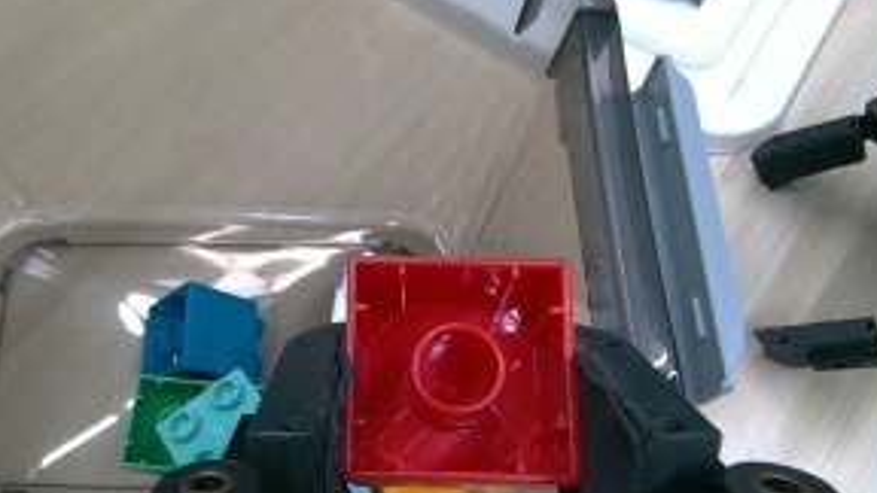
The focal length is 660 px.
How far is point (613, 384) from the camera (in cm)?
8.6
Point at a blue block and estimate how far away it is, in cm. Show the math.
Position in the image: (205, 324)
Edges: (148, 327), (260, 334)
Size in pixels = sqrt((260 - 148)^2 + (334 - 327)^2) = 112 px
Physical size ≈ 4.1 cm
Distance = focal length * physical size / size in pixels = 660 * 4.1 / 112 = 24.2 cm
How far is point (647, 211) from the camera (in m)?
0.148
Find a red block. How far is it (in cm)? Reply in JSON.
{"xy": [461, 333], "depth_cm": 9.7}
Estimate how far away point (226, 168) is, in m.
0.276
